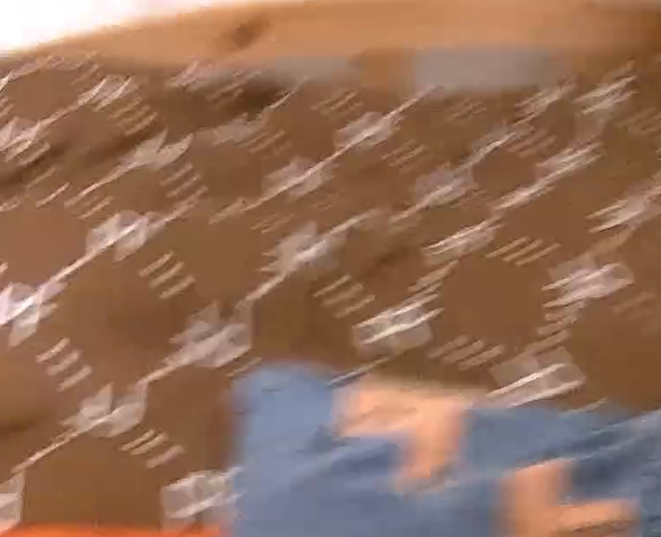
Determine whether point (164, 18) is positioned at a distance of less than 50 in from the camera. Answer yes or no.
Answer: Yes
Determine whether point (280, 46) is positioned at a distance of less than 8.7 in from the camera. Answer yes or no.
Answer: No
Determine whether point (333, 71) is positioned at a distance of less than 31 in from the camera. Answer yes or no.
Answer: Yes
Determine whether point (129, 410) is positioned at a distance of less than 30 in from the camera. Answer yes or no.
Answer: Yes
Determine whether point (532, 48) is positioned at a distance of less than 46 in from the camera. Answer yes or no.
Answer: Yes
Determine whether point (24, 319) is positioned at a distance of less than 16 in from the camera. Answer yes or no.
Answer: Yes
